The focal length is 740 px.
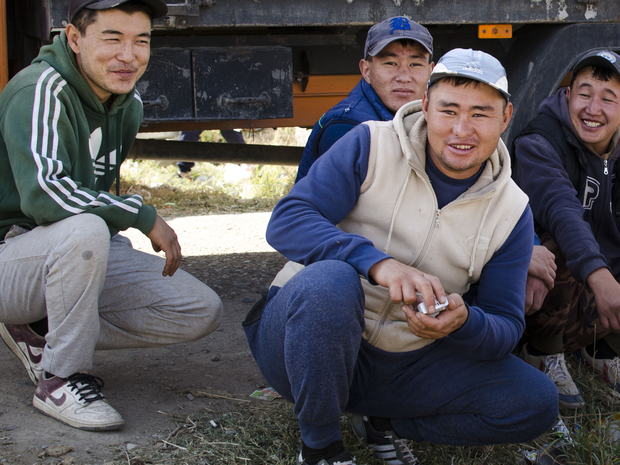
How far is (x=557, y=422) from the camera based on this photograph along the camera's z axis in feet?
8.18

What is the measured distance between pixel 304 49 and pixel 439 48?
2.36 feet

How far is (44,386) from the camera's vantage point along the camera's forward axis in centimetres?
248

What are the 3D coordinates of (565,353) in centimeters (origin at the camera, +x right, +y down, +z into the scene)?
(110, 52, 318)

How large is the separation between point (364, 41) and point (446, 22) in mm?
483

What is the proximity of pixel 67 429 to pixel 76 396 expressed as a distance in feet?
0.35

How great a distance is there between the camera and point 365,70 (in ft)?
9.40

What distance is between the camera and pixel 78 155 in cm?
253

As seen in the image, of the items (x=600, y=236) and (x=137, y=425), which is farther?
(x=600, y=236)

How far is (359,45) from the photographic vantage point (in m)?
3.82

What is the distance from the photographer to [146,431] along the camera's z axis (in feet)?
7.97

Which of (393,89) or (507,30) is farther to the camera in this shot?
(507,30)

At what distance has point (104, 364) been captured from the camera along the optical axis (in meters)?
2.98

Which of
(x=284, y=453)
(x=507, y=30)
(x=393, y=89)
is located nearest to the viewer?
(x=284, y=453)

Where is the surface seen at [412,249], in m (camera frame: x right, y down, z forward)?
(0.29, 0.05, 2.10)

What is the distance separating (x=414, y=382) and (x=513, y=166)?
4.37 feet

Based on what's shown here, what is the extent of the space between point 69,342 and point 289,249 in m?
0.84

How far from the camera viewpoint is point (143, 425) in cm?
247

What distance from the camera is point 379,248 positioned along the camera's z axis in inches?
83.8

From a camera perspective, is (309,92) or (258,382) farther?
(309,92)

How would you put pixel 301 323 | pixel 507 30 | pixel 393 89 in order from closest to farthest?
pixel 301 323, pixel 393 89, pixel 507 30

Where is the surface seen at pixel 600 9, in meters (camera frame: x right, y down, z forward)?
(1.42, -1.09, 3.60)

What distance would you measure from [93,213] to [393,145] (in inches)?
38.1
